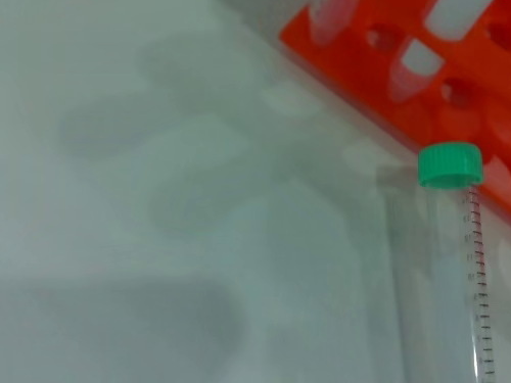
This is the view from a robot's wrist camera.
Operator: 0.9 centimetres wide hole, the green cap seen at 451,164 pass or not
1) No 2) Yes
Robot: 1) No
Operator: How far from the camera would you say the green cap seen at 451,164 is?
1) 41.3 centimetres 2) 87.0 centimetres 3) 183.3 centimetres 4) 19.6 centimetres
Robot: 4) 19.6 centimetres
